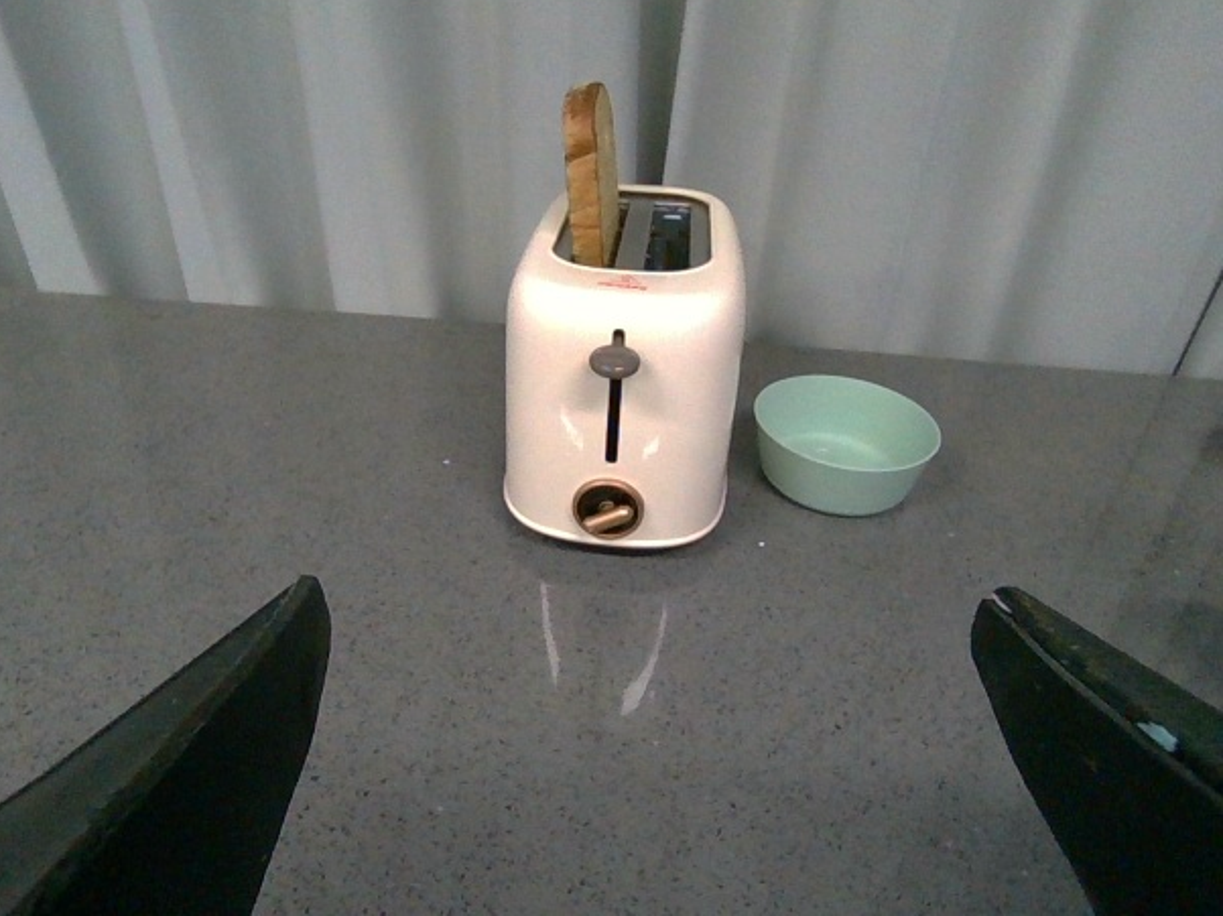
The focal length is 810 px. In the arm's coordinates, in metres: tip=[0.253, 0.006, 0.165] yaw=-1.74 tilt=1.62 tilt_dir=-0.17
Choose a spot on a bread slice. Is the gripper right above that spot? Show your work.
Bread slice: pixel (592, 177)
Spot straight below the gripper: below the picture
Gap right in the picture ≈ 0.002 m
Gap up in the picture ≈ 0.380 m
Picture right, in the arm's axes = (cos(yaw), sin(yaw)) = (cos(-1.74), sin(-1.74)) = (-0.168, -0.986)
Picture up, in the arm's axes = (-sin(yaw), cos(yaw)) = (0.986, -0.168)
Move = gap right × picture right + gap up × picture up = 0.002 × (-0.168, -0.986) + 0.380 × (0.986, -0.168) = (0.374, -0.066) m
New position = tip + move = (0.253, 0.006) + (0.374, -0.066) = (0.627, -0.060) m
Length of the move = √(0.374² + (-0.066)²) = 0.380 m
Lined up (within 0.02 m)? 0.380 ≥ 0.02, so no
